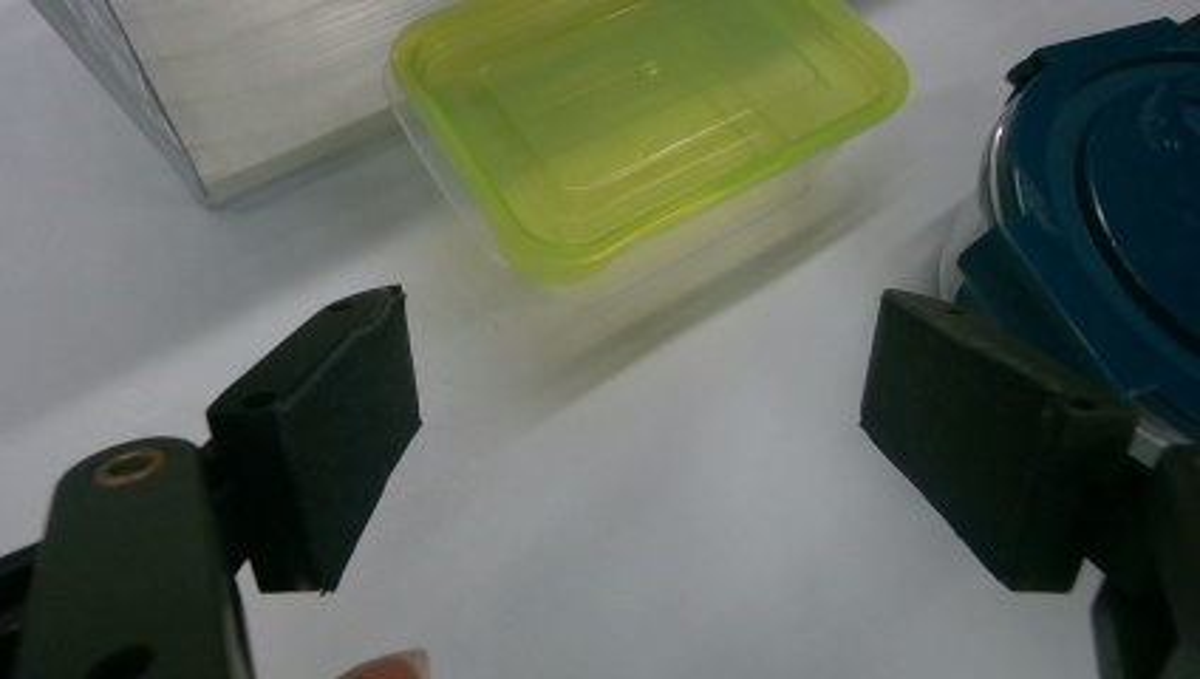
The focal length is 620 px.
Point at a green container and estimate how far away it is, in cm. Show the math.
Location: (643, 120)
Edges: (414, 144), (841, 144)
Span in the image = 841 - 414 = 427 px
Physical span ~ 13.3 cm
Distance from the camera = focal length * physical span / span in the image = 620 * 13.3 / 427 = 19.3 cm
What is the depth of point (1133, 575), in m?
0.07
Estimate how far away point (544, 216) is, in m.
0.17
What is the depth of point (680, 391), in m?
0.20
